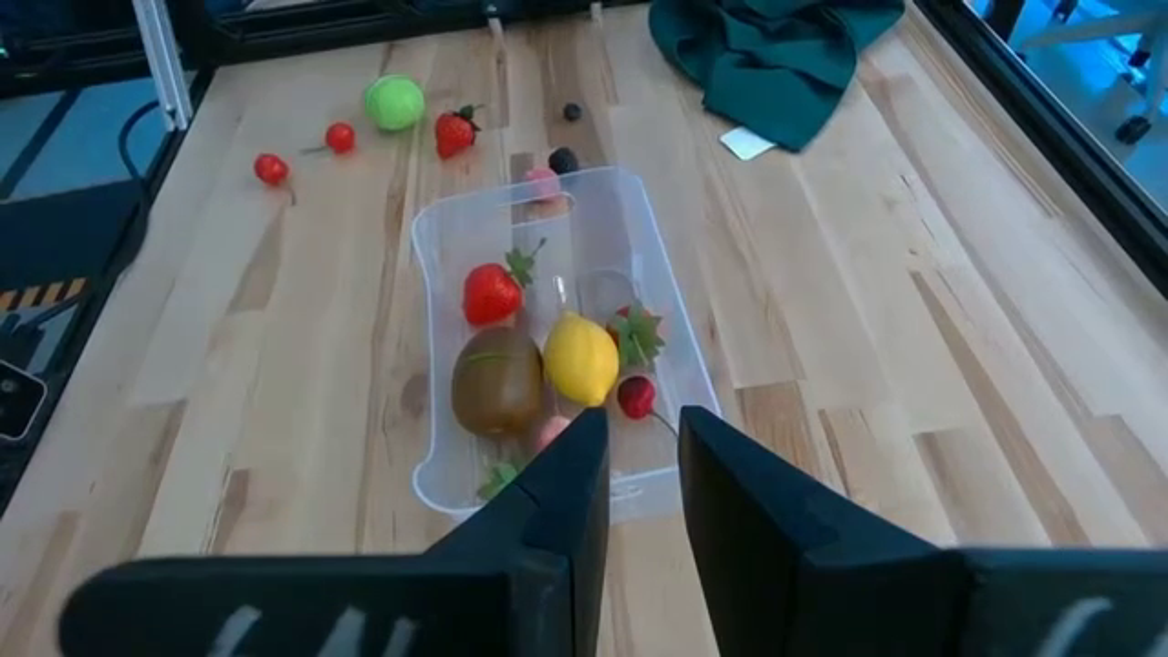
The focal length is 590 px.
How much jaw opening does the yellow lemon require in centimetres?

4.5cm

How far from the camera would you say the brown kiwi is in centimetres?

33.3cm

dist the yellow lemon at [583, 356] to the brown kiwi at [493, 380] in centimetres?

5.2cm

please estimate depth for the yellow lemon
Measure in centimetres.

34.1cm

